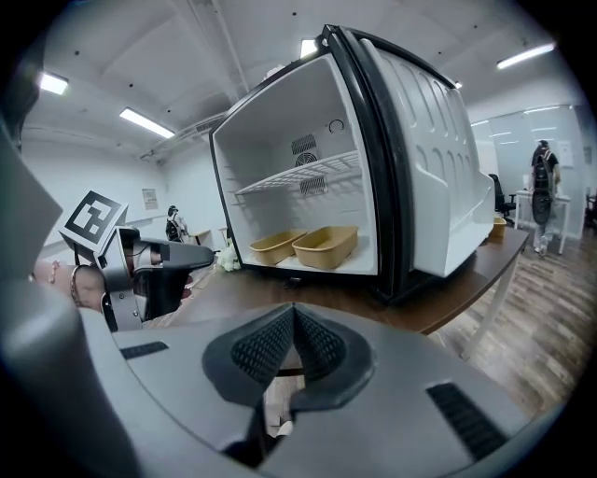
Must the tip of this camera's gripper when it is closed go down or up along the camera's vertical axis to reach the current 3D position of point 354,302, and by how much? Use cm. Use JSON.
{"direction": "down", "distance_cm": 7.6}

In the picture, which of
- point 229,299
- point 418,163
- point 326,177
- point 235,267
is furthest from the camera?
point 235,267

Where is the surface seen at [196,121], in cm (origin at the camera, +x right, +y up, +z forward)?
(-227.7, 256.5, 228.3)

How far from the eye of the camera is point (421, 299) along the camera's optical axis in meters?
0.193

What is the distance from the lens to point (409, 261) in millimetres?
171

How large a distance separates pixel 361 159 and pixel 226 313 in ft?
1.320

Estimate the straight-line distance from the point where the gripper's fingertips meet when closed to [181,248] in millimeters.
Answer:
143

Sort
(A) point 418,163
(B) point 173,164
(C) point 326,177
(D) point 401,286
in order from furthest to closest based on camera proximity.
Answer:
(B) point 173,164 > (C) point 326,177 > (D) point 401,286 > (A) point 418,163

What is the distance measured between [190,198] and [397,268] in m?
4.608

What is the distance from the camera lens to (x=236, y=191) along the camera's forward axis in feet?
1.368

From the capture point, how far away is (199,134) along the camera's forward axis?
2.440 metres

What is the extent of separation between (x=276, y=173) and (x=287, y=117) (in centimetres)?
21.1

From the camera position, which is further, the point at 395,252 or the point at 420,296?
the point at 420,296

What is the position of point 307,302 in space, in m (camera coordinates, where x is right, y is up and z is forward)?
(0.022, -0.139, 0.274)

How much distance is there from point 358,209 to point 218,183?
0.434 meters

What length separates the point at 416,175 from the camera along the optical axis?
0.138 meters

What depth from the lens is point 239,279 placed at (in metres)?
0.429

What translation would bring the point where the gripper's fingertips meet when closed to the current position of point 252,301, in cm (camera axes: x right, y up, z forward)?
(-9.8, -10.5, 20.2)

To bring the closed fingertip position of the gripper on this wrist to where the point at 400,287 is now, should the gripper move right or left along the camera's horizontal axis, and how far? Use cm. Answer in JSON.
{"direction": "right", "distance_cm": 16.6}

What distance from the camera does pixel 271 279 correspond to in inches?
15.53

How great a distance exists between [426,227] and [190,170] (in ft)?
15.528

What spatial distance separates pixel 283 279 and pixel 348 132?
468mm

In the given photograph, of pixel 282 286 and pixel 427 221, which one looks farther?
pixel 282 286

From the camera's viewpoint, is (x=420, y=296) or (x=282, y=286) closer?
(x=420, y=296)

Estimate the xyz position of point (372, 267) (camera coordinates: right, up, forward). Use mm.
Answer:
(138, -60, 235)

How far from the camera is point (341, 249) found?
0.892 feet

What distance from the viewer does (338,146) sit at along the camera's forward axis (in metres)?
0.379
